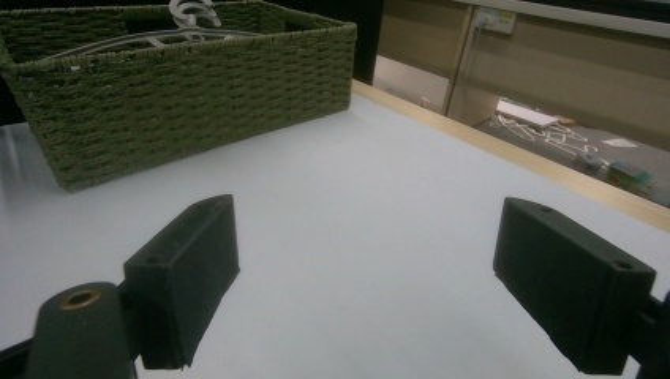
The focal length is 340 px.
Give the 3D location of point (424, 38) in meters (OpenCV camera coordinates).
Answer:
(0.489, -0.820, 1.837)

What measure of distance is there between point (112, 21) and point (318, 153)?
0.370 m

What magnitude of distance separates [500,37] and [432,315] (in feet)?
5.470

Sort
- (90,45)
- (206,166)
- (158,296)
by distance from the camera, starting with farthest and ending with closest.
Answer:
(90,45) → (206,166) → (158,296)

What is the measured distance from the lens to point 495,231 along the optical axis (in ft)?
1.041

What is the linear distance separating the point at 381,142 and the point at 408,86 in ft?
6.873

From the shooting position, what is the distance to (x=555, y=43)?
1.395 metres

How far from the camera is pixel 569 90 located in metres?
1.428

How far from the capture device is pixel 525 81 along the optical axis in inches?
60.67

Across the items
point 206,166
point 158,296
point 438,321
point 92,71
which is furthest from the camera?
point 206,166

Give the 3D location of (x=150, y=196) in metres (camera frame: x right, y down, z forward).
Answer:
(-0.176, 0.005, 0.329)

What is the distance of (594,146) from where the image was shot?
6.531ft

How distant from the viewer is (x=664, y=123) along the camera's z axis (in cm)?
124.8

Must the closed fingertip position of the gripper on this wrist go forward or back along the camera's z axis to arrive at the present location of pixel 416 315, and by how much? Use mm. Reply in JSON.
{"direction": "forward", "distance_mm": 127}

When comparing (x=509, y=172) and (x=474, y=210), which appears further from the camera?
(x=509, y=172)

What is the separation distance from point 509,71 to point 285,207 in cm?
161.5

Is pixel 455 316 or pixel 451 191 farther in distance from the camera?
pixel 451 191

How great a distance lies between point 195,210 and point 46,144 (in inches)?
11.89

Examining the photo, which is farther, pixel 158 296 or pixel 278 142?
pixel 278 142

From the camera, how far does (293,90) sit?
1.470 ft

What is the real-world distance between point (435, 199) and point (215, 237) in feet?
0.978

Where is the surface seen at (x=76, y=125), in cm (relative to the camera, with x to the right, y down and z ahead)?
(-22.9, -5.8, 30.3)

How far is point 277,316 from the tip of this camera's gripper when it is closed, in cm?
15.1

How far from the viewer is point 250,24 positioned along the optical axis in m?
0.627

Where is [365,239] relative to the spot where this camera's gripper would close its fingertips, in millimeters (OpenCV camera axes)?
(19, 34, 188)

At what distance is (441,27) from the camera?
5.693ft

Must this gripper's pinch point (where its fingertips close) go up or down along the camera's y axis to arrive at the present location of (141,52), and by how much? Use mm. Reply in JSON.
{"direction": "up", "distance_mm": 134}
